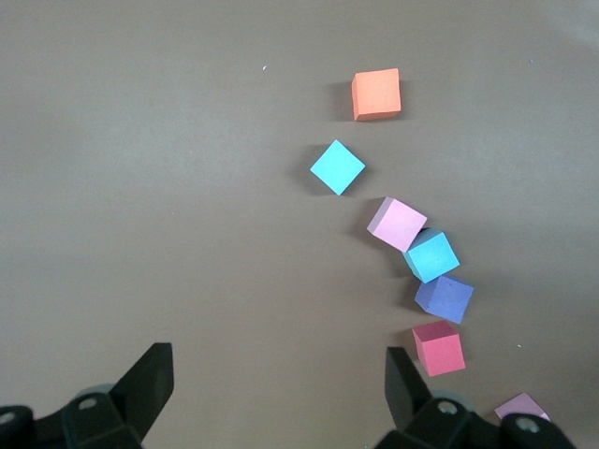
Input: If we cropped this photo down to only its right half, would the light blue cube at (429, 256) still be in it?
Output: yes
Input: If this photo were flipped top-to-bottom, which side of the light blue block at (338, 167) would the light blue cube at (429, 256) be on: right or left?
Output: right
